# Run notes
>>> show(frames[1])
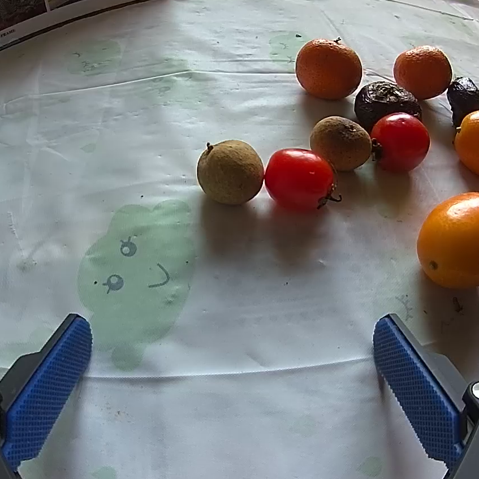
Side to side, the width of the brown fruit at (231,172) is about 3 cm.
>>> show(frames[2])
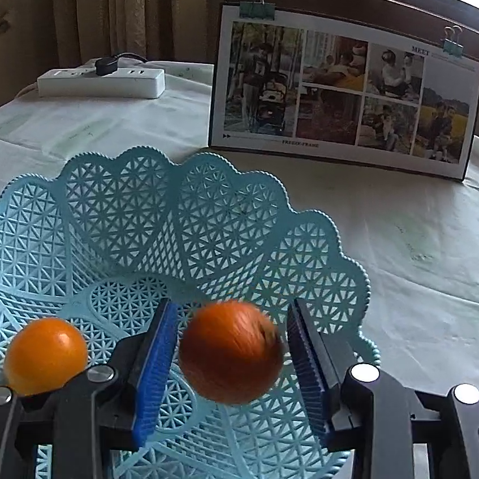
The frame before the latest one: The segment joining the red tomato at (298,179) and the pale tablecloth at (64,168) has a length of 11 cm.
